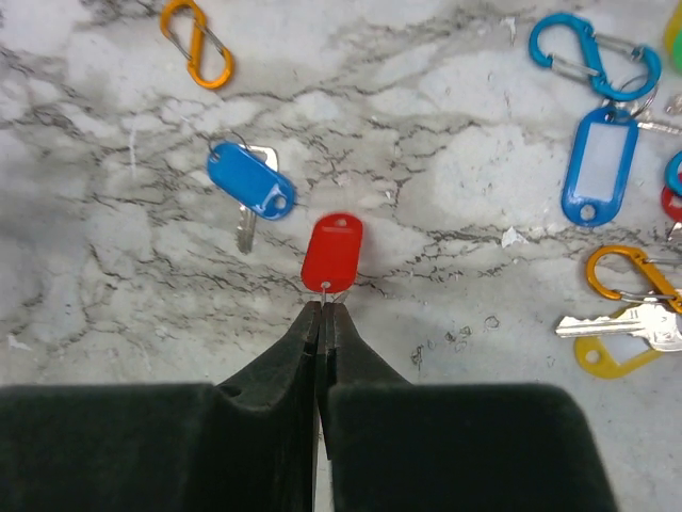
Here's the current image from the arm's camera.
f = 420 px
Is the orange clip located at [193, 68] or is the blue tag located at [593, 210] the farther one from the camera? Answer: orange clip
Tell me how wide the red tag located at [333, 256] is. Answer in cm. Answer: 2.0
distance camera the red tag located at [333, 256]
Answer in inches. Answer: 6.6
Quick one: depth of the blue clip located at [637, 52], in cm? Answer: 16.4
